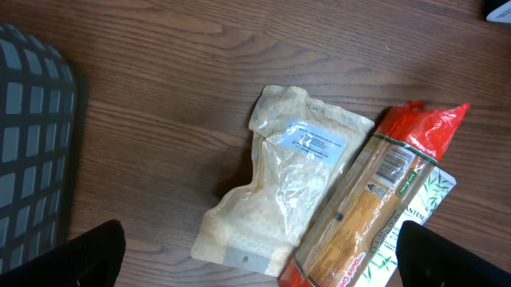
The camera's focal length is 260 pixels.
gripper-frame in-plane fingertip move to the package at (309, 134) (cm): right by 5.8, down by 4.2
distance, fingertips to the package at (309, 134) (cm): 20.2
